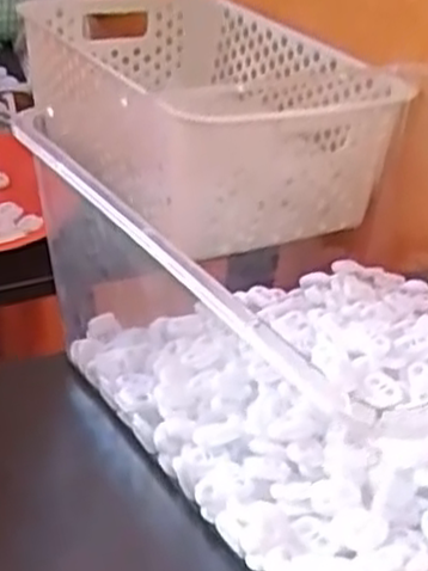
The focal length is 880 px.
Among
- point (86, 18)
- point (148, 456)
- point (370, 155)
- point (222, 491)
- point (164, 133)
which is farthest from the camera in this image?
point (86, 18)

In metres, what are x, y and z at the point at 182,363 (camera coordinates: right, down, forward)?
(-0.018, 0.045, 0.498)

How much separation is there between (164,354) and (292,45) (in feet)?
1.285

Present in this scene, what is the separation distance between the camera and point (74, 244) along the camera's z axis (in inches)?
19.60

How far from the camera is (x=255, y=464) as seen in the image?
419mm

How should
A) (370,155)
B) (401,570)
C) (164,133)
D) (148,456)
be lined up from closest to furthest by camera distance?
(401,570) → (148,456) → (164,133) → (370,155)

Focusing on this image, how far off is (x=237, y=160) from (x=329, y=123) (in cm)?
7.9

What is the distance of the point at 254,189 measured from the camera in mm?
638

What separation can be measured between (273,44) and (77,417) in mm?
457

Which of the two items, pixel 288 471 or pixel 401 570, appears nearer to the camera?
pixel 401 570

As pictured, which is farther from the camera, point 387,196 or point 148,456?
point 387,196

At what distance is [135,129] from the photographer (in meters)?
0.639

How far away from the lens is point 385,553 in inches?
14.63

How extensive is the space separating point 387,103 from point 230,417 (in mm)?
321

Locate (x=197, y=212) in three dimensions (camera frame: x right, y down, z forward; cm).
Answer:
(-1.2, -5.2, 65.8)

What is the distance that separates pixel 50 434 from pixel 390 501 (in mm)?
188

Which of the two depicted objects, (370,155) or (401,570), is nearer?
(401,570)

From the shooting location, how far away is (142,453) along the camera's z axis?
461 mm

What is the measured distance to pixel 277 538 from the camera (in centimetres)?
37.5

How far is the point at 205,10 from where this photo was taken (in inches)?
33.59

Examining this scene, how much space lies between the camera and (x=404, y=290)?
60.9 centimetres

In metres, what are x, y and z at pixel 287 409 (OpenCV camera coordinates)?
(0.038, 0.064, 0.450)

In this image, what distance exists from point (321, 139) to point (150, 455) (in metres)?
0.301
